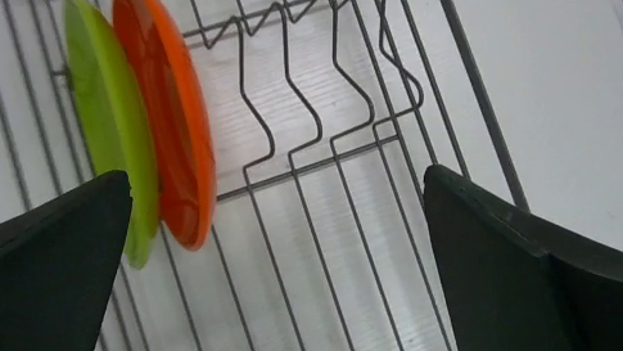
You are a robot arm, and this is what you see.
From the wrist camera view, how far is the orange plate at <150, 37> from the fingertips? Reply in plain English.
About 11 centimetres straight-line.

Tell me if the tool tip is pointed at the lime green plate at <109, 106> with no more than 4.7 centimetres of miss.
No

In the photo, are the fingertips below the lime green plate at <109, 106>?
Yes.

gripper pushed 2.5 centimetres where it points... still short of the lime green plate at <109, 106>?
Yes

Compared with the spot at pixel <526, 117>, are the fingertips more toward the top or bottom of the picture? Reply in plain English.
The fingertips are nearer the bottom of the picture than the spot at pixel <526, 117>.

